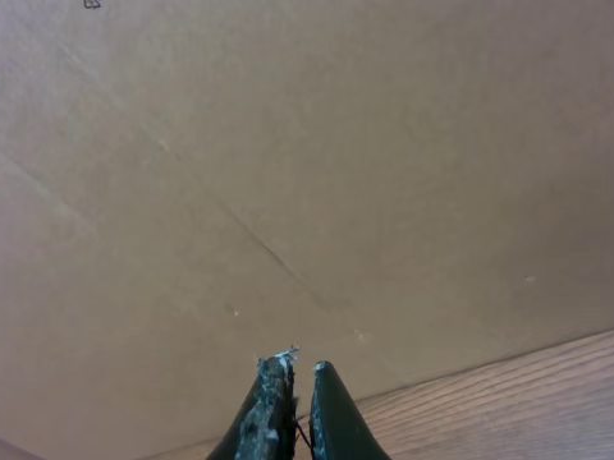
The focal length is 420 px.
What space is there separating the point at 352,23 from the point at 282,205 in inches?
6.39

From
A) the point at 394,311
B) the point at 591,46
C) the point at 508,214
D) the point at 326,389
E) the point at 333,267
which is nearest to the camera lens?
the point at 326,389

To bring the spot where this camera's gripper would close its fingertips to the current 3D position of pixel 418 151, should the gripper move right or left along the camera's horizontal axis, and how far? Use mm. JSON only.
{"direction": "right", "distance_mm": 88}

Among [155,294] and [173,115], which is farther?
[155,294]

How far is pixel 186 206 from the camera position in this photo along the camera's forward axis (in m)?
0.388

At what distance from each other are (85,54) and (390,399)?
1.647 feet

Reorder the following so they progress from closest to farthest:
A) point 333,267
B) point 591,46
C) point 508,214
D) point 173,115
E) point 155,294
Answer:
point 591,46 < point 173,115 < point 508,214 < point 333,267 < point 155,294

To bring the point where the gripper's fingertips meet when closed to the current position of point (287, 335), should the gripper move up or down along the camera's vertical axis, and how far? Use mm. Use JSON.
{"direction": "down", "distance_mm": 92}

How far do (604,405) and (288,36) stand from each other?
1.407ft

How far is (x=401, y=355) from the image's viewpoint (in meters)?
0.496

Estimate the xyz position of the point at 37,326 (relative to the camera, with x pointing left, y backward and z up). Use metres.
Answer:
(0.357, -0.550, -0.128)

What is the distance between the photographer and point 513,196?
34.1 centimetres

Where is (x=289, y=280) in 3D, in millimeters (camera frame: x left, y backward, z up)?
(18, -437, -53)

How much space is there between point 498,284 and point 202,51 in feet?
1.105

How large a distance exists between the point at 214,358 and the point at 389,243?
0.300 meters

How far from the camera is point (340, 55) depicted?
0.936 feet

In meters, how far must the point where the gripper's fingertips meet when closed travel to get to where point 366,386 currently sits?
0.489

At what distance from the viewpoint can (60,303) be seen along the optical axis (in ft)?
1.674

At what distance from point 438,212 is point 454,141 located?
2.71 inches

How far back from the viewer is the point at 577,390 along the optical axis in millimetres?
408

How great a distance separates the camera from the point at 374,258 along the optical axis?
0.403m

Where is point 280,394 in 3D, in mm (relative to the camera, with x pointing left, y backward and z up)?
(5, -75, -30)

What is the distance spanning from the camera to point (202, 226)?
40.3 centimetres

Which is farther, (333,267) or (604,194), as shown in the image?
(333,267)

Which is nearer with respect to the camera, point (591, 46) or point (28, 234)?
point (591, 46)

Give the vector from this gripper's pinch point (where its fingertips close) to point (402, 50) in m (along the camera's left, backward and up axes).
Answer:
(-0.064, -0.184, 0.156)

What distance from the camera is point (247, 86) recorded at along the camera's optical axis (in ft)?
1.006
